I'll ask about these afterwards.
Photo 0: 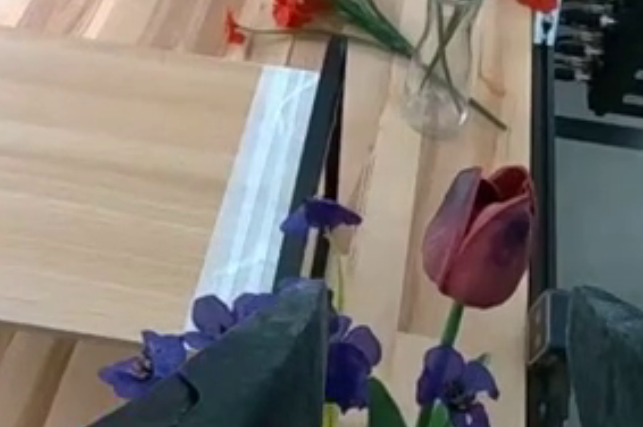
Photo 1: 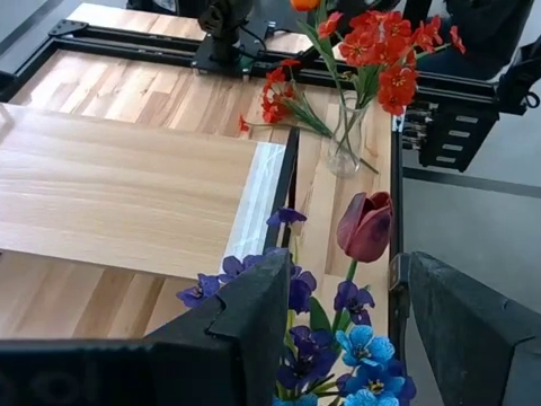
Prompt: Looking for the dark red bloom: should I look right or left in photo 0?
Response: Right.

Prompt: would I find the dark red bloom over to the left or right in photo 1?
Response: Right.

